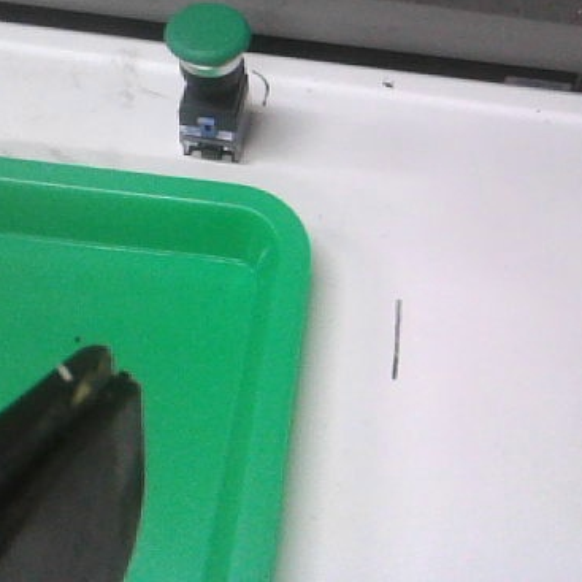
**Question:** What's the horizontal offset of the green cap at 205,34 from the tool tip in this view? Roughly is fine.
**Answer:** 7 cm left, approximately.

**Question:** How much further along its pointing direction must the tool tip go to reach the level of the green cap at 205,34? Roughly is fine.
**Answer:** Something like 25 cm.

